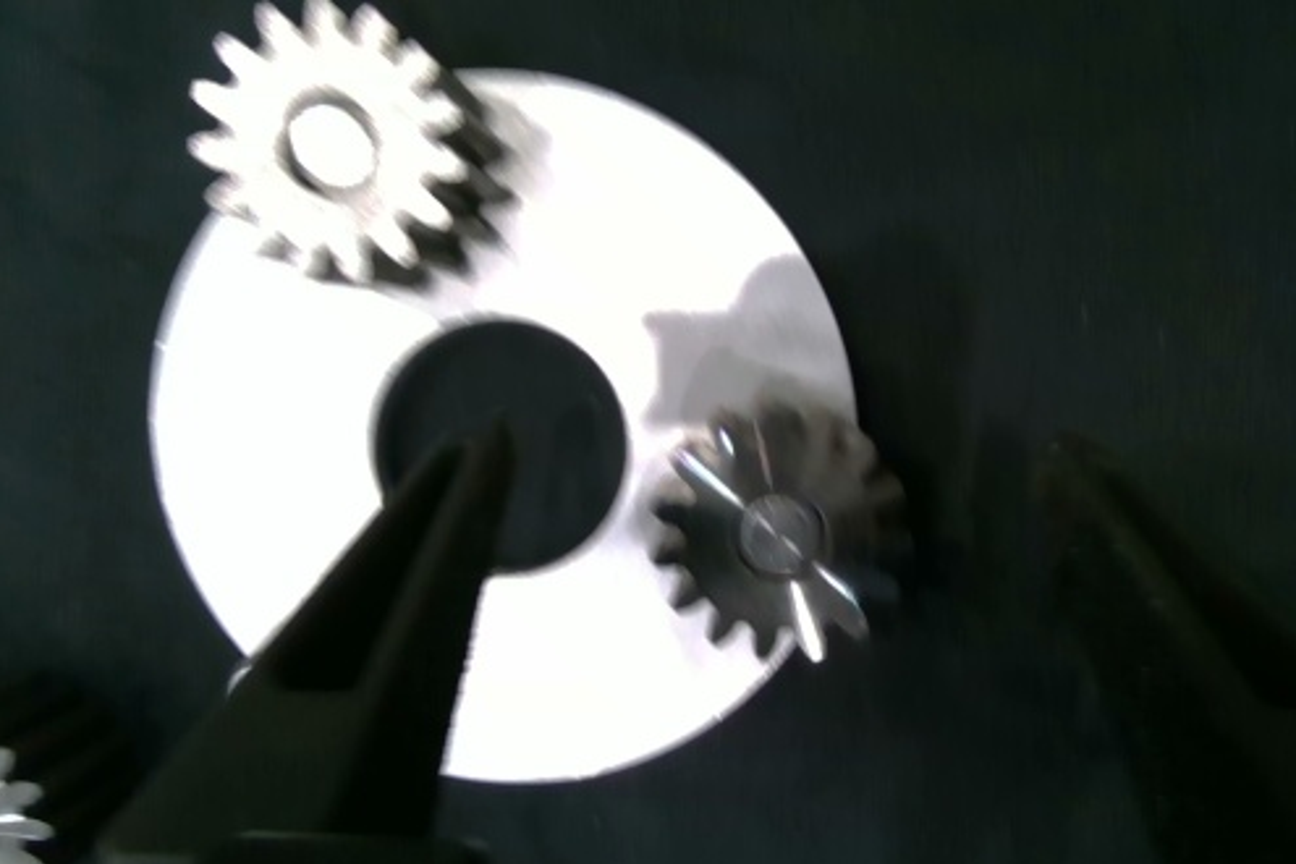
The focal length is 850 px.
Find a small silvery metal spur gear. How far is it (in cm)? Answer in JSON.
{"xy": [781, 509], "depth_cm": 13.3}
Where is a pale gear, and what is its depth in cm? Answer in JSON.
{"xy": [339, 106], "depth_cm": 12.9}
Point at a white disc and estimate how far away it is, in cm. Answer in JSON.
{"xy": [645, 260], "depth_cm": 15.6}
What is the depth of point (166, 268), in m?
0.166
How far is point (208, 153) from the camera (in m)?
0.131
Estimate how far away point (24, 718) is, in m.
0.169
